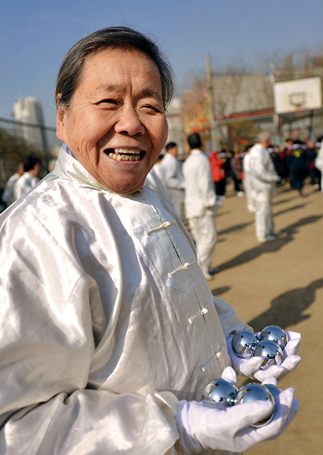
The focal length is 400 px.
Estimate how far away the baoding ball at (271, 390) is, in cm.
102.0
